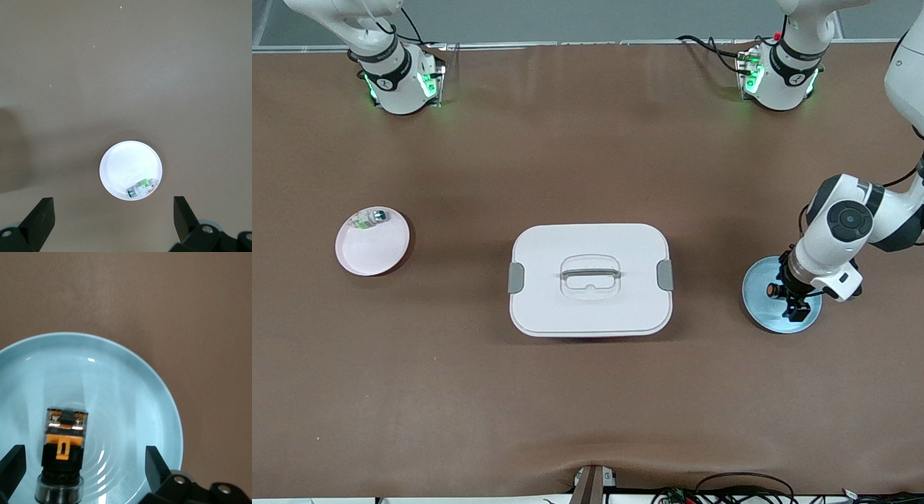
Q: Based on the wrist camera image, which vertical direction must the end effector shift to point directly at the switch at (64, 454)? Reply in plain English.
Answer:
Up, toward the switch at (64, 454).
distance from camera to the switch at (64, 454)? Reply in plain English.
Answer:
Looks like 139 millimetres.
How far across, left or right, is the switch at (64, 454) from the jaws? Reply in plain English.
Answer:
Looks like 13 millimetres left.
